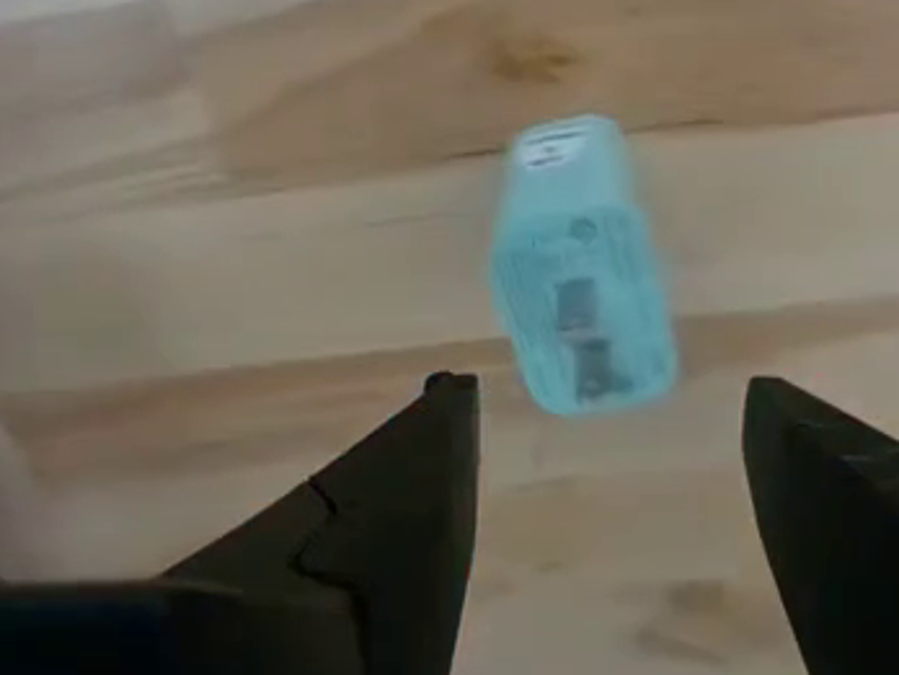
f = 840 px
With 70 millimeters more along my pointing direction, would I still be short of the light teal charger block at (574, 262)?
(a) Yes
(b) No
b
